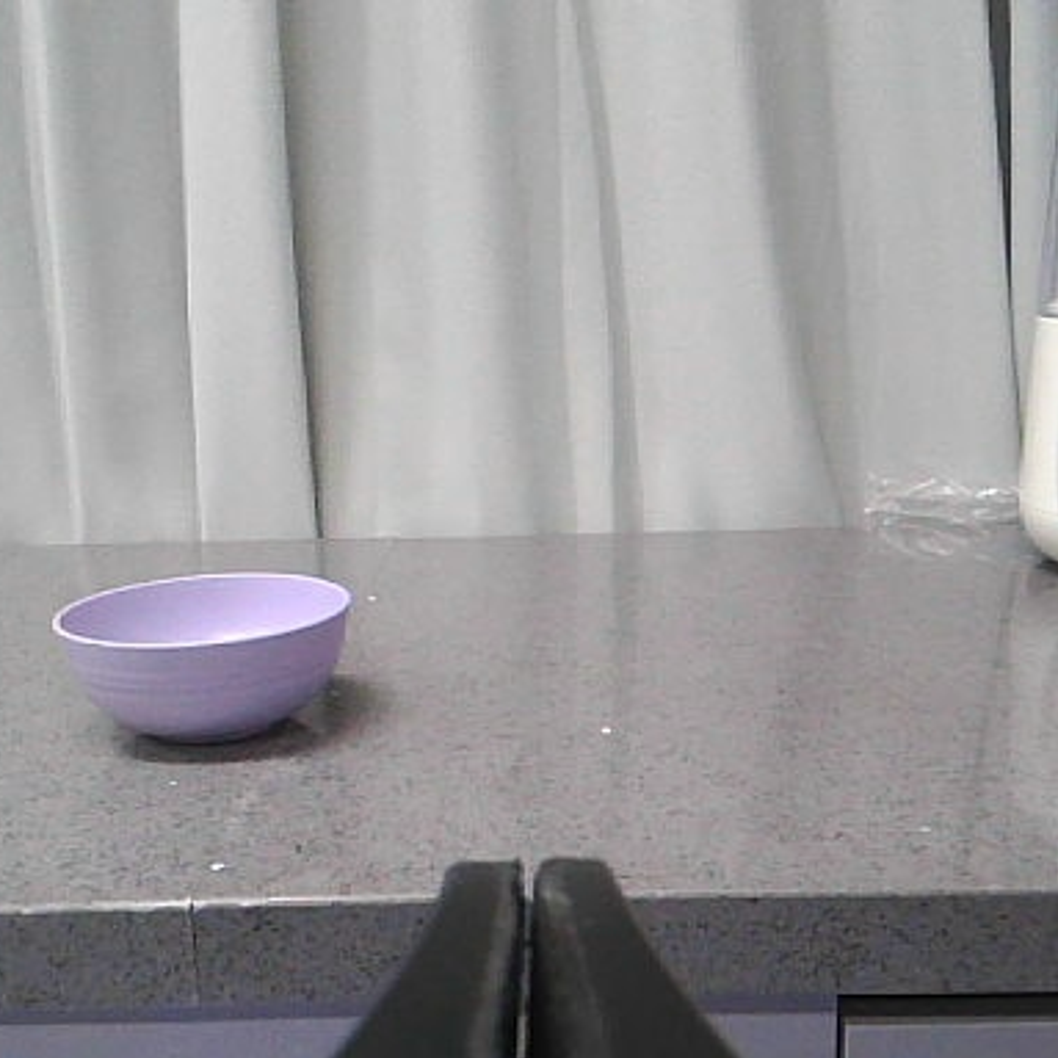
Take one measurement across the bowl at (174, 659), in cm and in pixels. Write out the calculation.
True span ≈ 11.3 cm
Edge pixels: (72, 666), (337, 650)
Span in pixels = √((337 − 72)² + (666 − 650)²) = 265 px
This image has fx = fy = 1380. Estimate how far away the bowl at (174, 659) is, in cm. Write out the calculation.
Distance from the camera = focal length × true span ÷ span in pixels = 1380 × 11.3 ÷ 265 = 58.8 cm
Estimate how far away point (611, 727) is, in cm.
63.6
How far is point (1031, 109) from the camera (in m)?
0.996
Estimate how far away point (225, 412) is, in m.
1.068
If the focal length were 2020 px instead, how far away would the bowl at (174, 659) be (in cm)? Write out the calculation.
Distance from the camera = focal length × true span ÷ span in pixels = 2020 × 11.3 ÷ 265 = 86.1 cm
